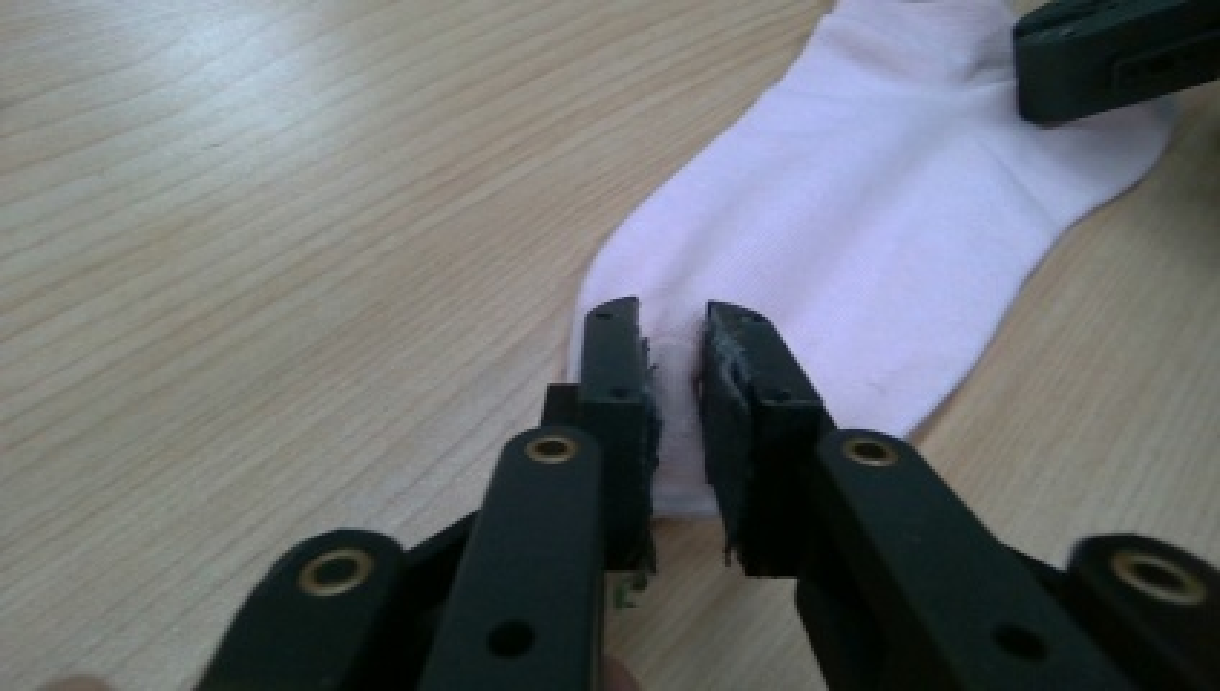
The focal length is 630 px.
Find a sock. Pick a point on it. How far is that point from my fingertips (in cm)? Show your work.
Where the fingertips would meet: pixel (663, 387), depth ≈ 11.4 cm
Sock: pixel (867, 217), depth ≈ 13.9 cm
Forward = object depth - fingertip depth = 13.9 - 11.4 = 2.5 cm
Right of the fingertips ≈ 4.8 cm
Down from the fingertips ≈ -3.6 cm
Total distance = √(forward² + right² + down²) = √(2.5² + 4.8² + (-3.6)²) = 6.5 cm
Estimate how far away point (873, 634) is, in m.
0.061
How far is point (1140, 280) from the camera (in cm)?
14.9
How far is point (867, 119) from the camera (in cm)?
15.6
